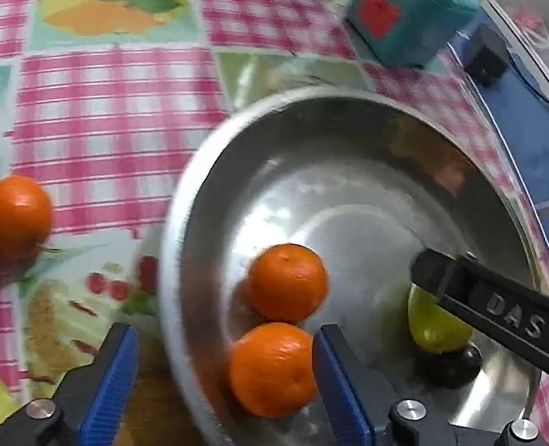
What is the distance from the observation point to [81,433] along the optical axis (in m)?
0.065

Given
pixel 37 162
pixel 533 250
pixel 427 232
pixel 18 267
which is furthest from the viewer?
pixel 533 250

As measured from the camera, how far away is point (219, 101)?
233 mm

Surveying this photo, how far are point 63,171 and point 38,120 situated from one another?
0.124 feet

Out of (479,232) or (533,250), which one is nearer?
(479,232)

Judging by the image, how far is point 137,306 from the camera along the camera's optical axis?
171 mm

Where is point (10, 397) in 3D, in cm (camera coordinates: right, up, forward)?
(-9.7, -6.6, 11.7)

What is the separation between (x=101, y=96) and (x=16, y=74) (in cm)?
5.9

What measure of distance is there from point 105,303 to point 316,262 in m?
0.096

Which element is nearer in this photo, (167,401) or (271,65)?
(167,401)

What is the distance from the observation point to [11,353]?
5.54 inches

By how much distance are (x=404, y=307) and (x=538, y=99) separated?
0.404m

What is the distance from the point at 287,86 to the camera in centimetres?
25.8

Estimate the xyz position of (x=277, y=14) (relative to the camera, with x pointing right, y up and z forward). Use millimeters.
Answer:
(7, 167, 293)

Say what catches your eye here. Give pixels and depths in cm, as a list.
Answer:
- checked counter [97, 105]: 20.3 cm

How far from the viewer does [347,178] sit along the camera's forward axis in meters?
0.243

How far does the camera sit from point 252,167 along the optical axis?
0.676ft

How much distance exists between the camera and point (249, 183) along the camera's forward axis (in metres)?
0.207
